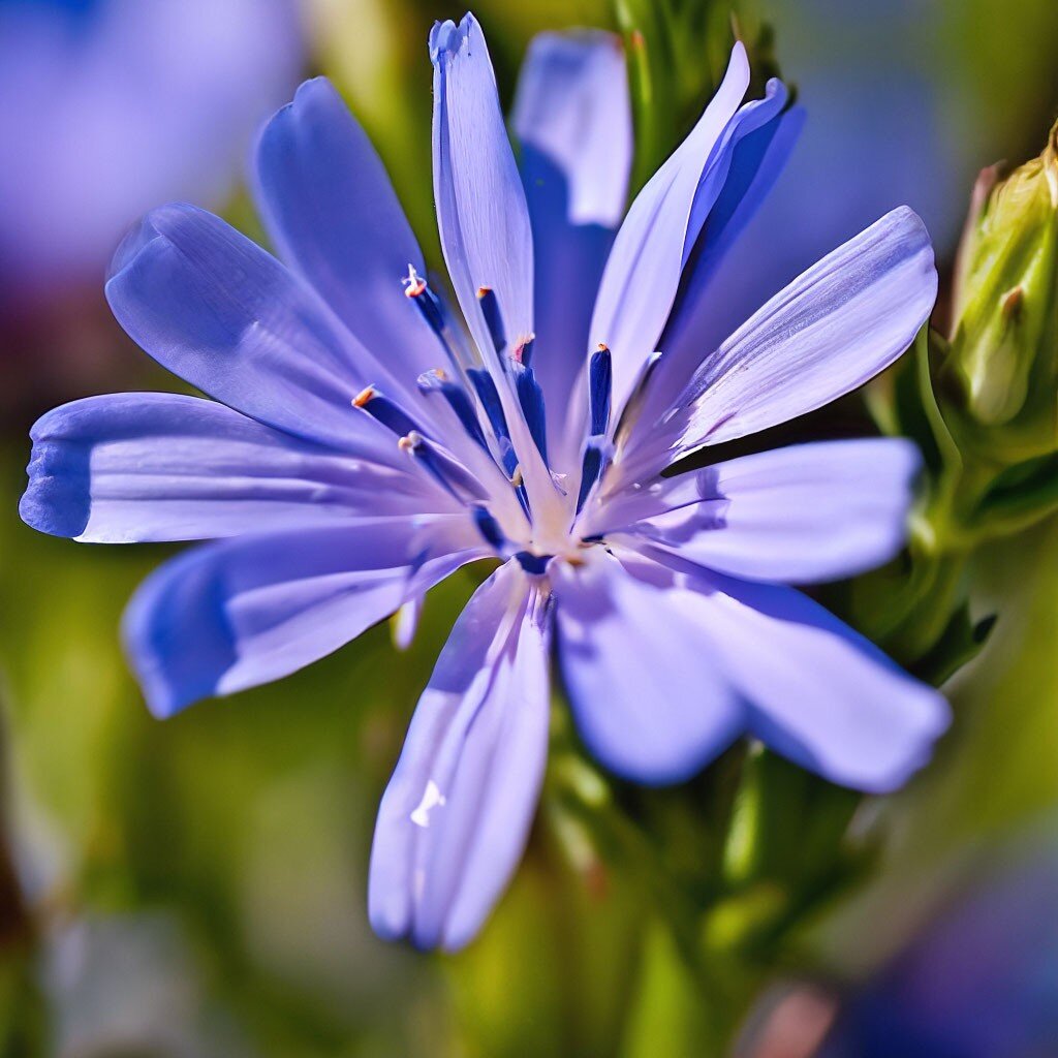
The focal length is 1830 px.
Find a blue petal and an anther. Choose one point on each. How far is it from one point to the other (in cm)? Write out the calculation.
Blue petal: pixel (570, 196), depth ≈ 7.8 cm
Anther: pixel (492, 317), depth ≈ 7.5 cm
Offset in the image plane ≈ 0.6 cm
Depth offset = 7.8 - 7.5 = 0.3 cm
Distance = √(offset in the image plane² + depth offset²) = √(0.6² + 0.3²) = 0.7 cm
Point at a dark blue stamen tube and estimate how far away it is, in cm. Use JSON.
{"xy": [532, 407], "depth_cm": 7.5}
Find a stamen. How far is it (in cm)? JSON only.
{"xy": [494, 414], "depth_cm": 7.6}
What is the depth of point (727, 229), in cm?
6.9
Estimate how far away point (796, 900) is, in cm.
7.5
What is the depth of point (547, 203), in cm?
7.8
